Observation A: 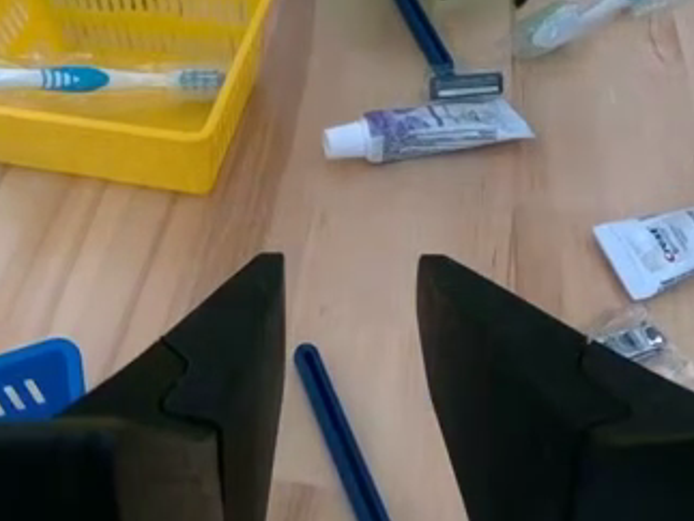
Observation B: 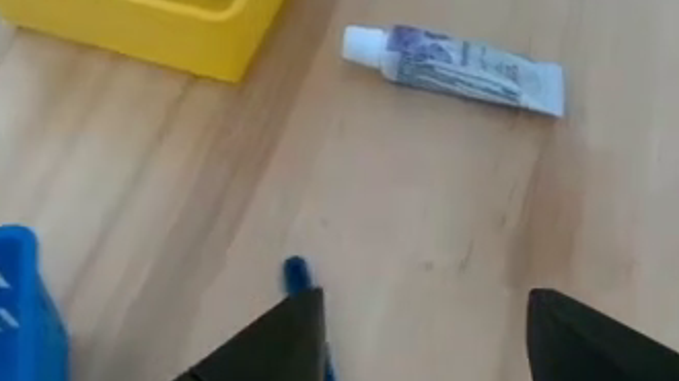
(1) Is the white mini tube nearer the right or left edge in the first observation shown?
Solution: right
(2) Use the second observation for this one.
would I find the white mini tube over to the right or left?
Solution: right
